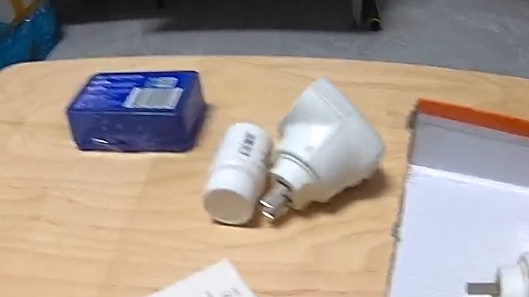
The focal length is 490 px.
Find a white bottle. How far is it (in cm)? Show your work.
Pixel: (235, 174)
Endpoints: (210, 165), (265, 182)
Size in the image = √((265 − 210)² + (182 − 165)²) = 58 px
Real size ≈ 3.1 cm
Distance = focal length × real size / size in the image = 490 × 3.1 / 58 = 26.2 cm
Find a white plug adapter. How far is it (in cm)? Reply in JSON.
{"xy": [324, 148], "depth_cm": 24.8}
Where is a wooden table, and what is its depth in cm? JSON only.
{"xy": [67, 201], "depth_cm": 29.5}
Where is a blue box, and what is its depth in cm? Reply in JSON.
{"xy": [137, 108], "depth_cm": 30.5}
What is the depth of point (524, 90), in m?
0.338
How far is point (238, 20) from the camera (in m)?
1.284
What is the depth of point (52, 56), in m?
1.265
